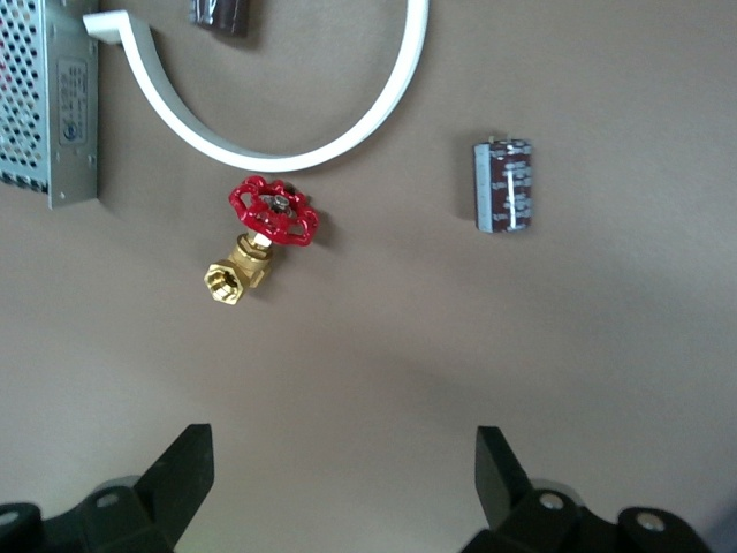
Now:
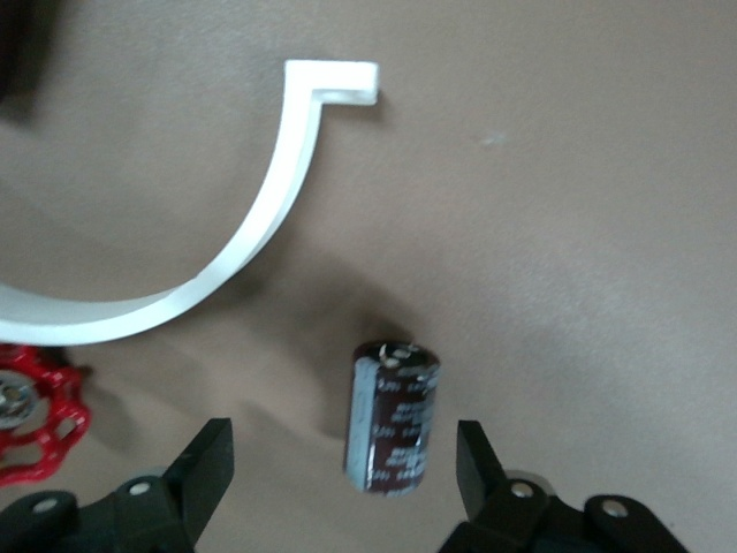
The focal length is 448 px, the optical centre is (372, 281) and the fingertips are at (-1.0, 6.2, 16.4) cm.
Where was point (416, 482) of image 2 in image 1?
[526, 221]
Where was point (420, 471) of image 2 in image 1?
[529, 215]
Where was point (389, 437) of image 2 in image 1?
[503, 188]
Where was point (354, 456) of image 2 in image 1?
[482, 211]
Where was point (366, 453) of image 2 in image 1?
[490, 205]
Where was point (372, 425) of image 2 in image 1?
[491, 184]
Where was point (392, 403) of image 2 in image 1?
[501, 164]
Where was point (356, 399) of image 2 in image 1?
[478, 170]
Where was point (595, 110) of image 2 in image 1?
out of view
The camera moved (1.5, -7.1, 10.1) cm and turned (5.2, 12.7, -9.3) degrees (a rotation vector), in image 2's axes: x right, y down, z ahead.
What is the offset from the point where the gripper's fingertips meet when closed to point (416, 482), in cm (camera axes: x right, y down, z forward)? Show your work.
Same point in image 1: (526, 221)
Lens distortion: small
Corrected for the turn = (526, 221) rotated by (-5.2, -12.7, 9.3) degrees = (425, 280)
Disparity in y = 280 - 482 = -202 px
Pixels from centre = 280 - 281 = -1 px
Depth = (focal length * move down - pixels from centre * move ahead) / disparity = (448 * (-7.1) - (-1) * 10.1) / (-202) = (-3180.8 - (-10.1)) / (-202) = -3170.7 / (-202) = 15.7 cm
Right of the camera = (x - centre x) * depth / focal length = (416 - 372) * 15.7 / 448 = 1.5 cm
Down from the camera = (y - centre y) * depth / focal length = (482 - 281) * 15.7 / 448 = 7.0 cm
From the fingertips = (right, down, depth) - fingertips = (1.5, 7.0, 15.7) - (-1.0, 6.2, 16.4) = (2.5, 0.8, -0.7) cm
Between the fingers? maybe
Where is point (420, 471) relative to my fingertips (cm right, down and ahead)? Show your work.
Same point in image 1: (529, 215)
Lens distortion: small
Corrected for the turn = (529, 215) rotated by (-5.2, -12.7, 9.3) degrees = (428, 275)
Disparity in y = 275 - 471 = -196 px
Pixels from centre = 275 - 281 = -6 px
Depth = (focal length * move down - pixels from centre * move ahead) / disparity = (448 * (-7.1) - (-6) * 10.1) / (-196) = (-3180.8 - (-60.6)) / (-196) = -3120.2 / (-196) = 15.9 cm
Right of the camera = (x - centre x) * depth / focal length = (420 - 372) * 15.9 / 448 = 1.7 cm
Down from the camera = (y - centre y) * depth / focal length = (471 - 281) * 15.9 / 448 = 6.7 cm
From the fingertips = (right, down, depth) - fingertips = (1.7, 6.7, 15.9) - (-1.0, 6.2, 16.4) = (2.7, 0.5, -0.5) cm
Between the fingers? maybe
